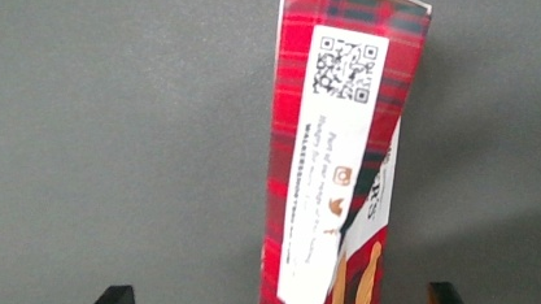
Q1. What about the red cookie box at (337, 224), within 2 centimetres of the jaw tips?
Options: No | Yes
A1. No

